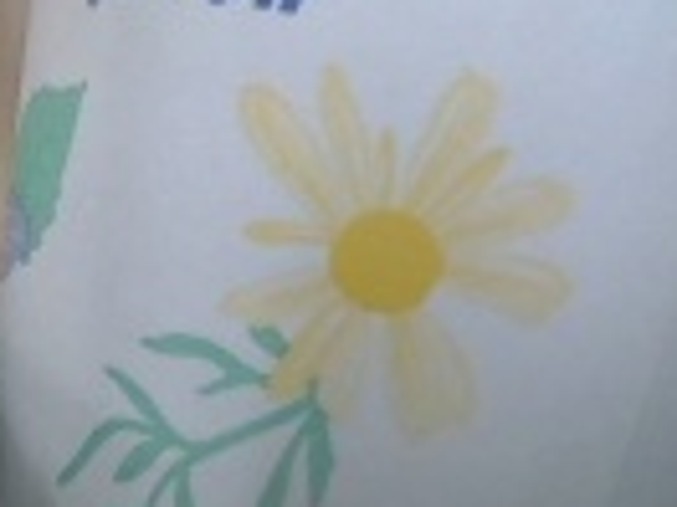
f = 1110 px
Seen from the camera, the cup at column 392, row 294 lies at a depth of 6.3 centimetres.
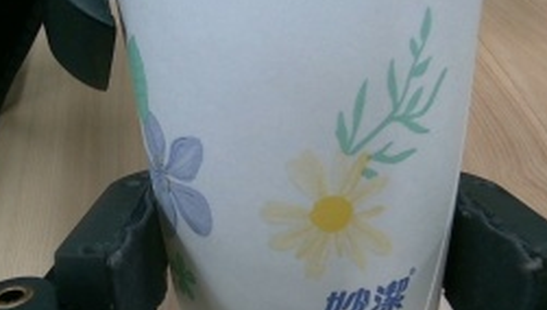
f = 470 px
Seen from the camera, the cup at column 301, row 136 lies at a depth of 6.7 centimetres.
